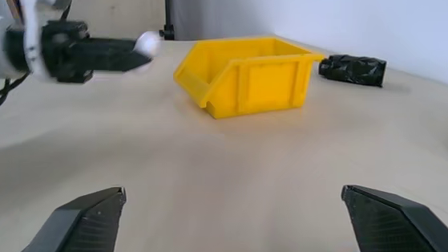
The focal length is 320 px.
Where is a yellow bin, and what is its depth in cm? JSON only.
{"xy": [236, 76], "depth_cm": 38.0}
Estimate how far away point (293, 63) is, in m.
0.401
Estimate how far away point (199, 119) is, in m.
0.404
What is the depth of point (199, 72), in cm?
47.1
